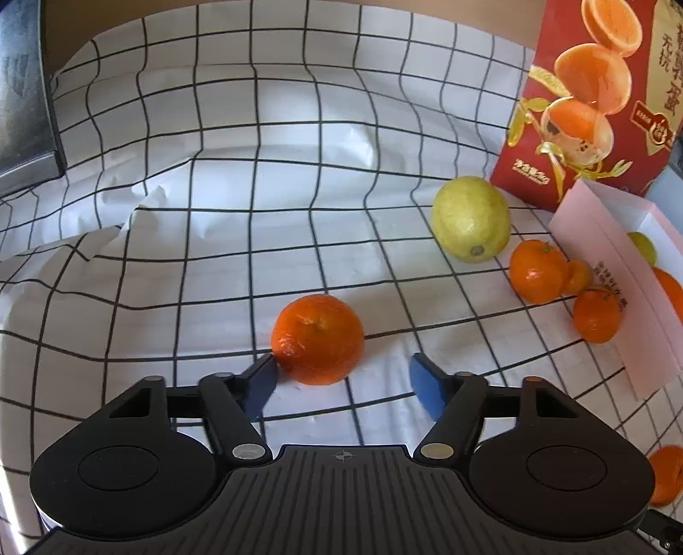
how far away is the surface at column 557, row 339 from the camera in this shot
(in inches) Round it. around 8 inches
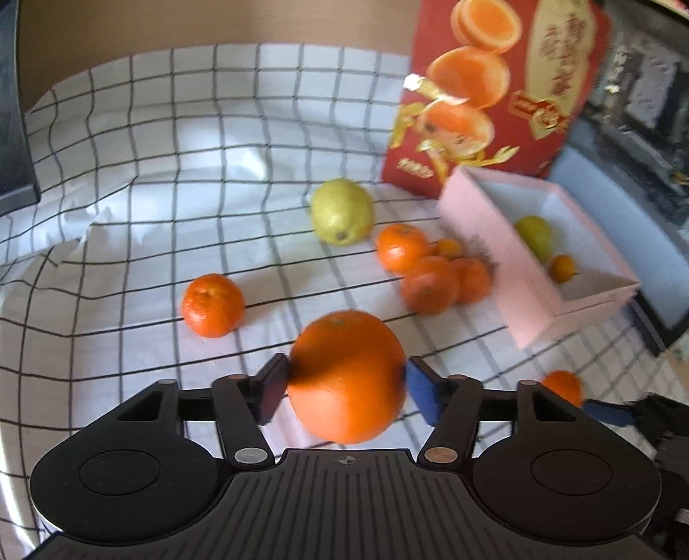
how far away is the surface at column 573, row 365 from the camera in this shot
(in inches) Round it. around 10 inches
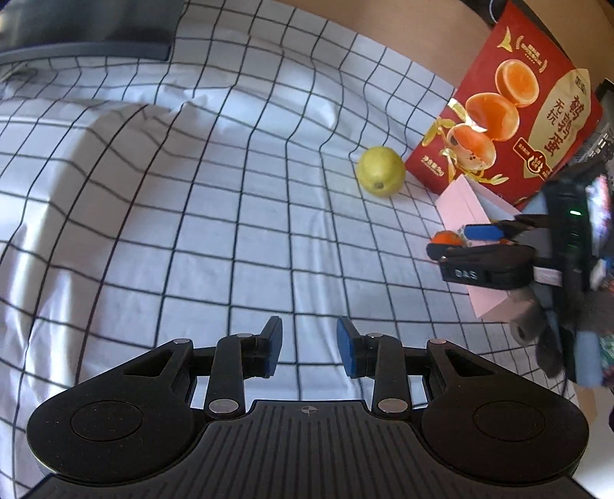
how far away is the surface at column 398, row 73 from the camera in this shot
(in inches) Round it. around 14 inches
